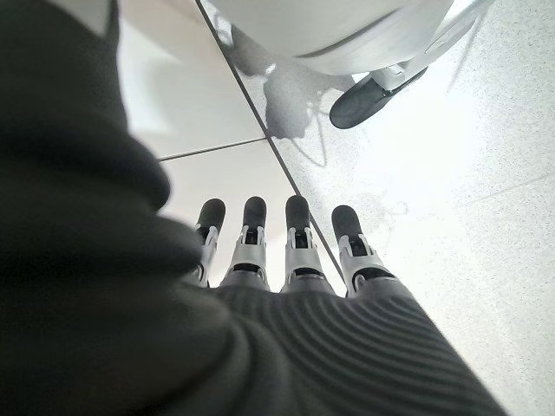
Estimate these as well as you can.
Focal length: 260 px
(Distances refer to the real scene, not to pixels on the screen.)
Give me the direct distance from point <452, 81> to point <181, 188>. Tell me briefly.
Straight-line distance, point <452, 81> to point <181, 188>: 491 mm.
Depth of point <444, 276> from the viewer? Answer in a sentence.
The range from the camera to point <444, 276> is 519 mm.
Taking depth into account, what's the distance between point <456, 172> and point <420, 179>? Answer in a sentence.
Point <456, 172> and point <420, 179> sit about 59 mm from each other.
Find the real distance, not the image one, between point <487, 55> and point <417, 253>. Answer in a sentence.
The real-world distance between point <487, 55> and point <417, 253> is approximately 362 mm.
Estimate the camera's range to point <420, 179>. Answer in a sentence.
In this image, the depth of point <420, 179> is roughly 496 mm.
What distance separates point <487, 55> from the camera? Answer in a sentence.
The image puts point <487, 55> at a depth of 408 mm.
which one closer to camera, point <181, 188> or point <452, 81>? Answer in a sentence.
Comparing point <181, 188> with point <452, 81>, the nearer to the camera is point <181, 188>.
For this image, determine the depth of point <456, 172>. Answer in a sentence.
Looking through the camera, point <456, 172> is about 474 mm away.
